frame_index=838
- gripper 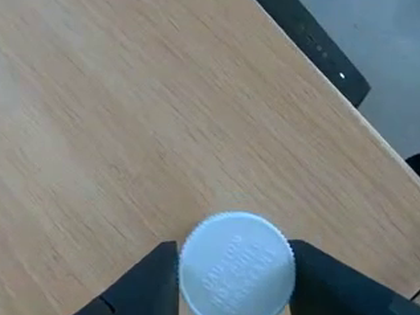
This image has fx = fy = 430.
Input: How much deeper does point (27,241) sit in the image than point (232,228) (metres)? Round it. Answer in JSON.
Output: {"answer_m": 0.06}
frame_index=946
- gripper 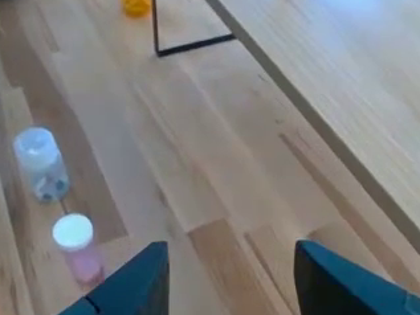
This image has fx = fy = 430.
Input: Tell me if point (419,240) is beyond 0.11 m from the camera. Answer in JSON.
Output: {"answer": true}
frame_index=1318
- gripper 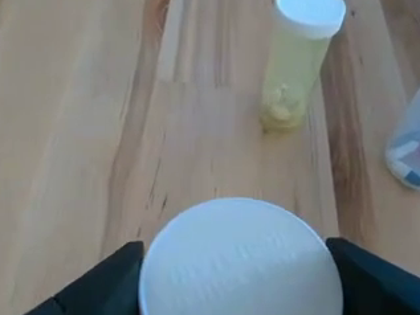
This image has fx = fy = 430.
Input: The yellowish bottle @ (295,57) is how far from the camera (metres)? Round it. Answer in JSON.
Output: {"answer_m": 0.18}
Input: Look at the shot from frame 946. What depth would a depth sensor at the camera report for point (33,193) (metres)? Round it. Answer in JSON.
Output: {"answer_m": 0.38}
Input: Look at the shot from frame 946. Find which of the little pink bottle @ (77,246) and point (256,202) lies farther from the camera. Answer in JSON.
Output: {"answer": "point (256,202)"}
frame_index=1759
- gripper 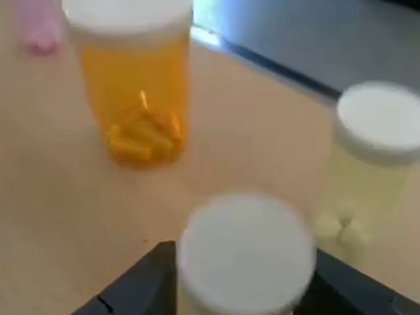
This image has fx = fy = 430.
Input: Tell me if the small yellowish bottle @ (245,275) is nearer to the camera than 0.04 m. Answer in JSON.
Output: {"answer": false}
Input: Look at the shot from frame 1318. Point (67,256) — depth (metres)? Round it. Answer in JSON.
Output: {"answer_m": 0.16}
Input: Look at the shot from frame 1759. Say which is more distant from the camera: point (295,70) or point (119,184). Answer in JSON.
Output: {"answer": "point (295,70)"}
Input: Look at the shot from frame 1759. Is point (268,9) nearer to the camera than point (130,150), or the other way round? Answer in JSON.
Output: {"answer": "point (130,150)"}
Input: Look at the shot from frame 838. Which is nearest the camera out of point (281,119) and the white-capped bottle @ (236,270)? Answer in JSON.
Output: {"answer": "white-capped bottle @ (236,270)"}
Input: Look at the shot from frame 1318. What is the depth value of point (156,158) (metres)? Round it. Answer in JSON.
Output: {"answer_m": 0.20}
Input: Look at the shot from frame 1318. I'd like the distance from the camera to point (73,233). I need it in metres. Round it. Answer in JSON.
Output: {"answer_m": 0.17}
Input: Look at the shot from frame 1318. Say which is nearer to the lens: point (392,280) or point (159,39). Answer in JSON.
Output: {"answer": "point (392,280)"}
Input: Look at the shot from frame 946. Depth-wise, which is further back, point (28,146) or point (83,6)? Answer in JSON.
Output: {"answer": "point (83,6)"}
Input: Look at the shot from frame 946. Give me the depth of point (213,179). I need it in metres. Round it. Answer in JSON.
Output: {"answer_m": 0.40}
